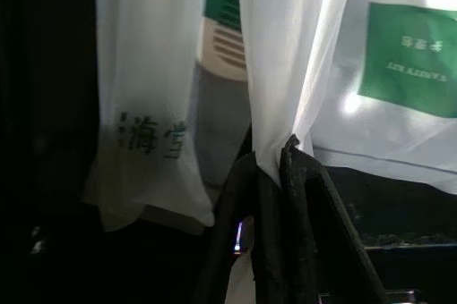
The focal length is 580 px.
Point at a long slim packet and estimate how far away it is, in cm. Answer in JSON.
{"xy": [299, 2], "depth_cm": 13.3}
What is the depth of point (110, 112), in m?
0.16
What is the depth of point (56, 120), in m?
0.18
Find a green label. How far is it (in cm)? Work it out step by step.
Position in the image: (425, 54)
Edge pixels: (415, 110), (427, 8)
Apparent span = √((427 - 415)² + (110 - 8)²) = 103 px
True span ≈ 2.7 cm
Distance from the camera = focal length × true span / apparent span = 580 × 2.7 / 103 = 15.2 cm
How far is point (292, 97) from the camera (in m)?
0.14
